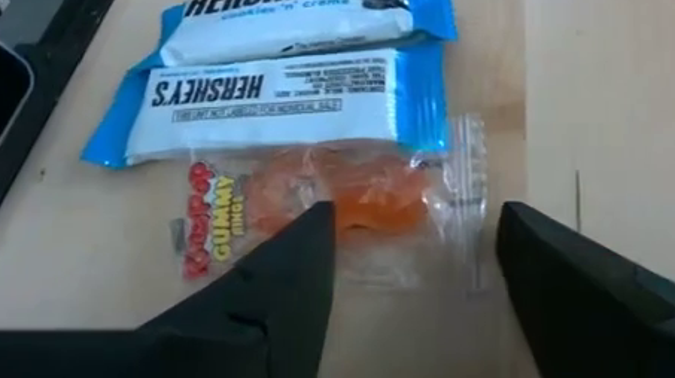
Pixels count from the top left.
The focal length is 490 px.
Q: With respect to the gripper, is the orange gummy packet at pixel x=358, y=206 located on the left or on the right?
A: Horizontally, the orange gummy packet at pixel x=358, y=206 is offset from the gripper to the left.
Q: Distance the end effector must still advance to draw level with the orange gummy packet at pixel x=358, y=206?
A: Along the gripper's pointing direction, the orange gummy packet at pixel x=358, y=206 lies ahead of the fingertips by 0.006 metres.
